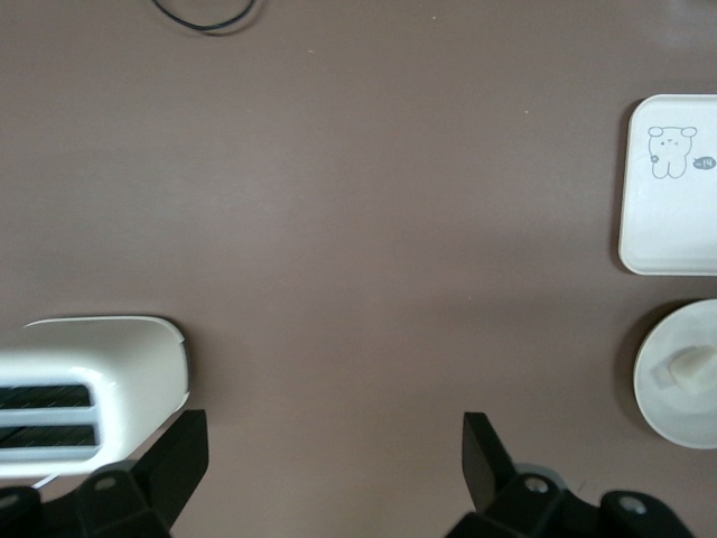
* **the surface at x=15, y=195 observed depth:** 21.7 inches
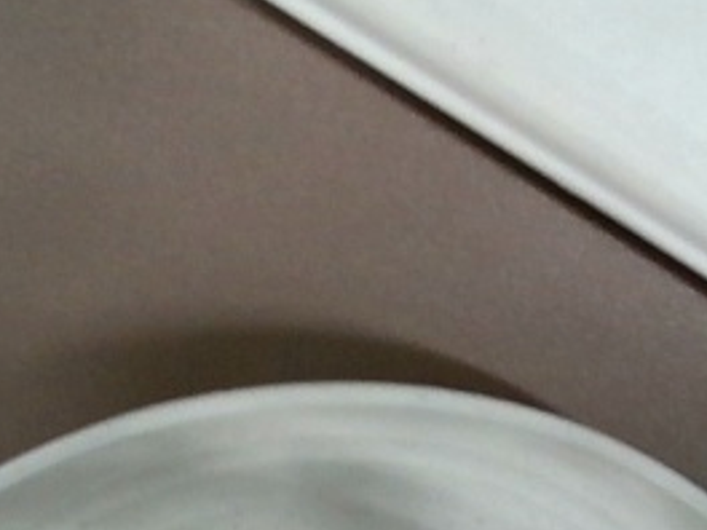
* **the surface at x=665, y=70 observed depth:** 6.3 inches
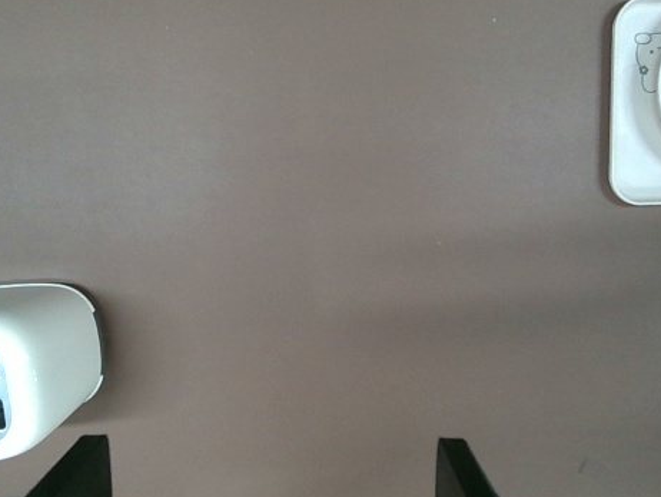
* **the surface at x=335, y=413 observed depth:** 24.3 inches
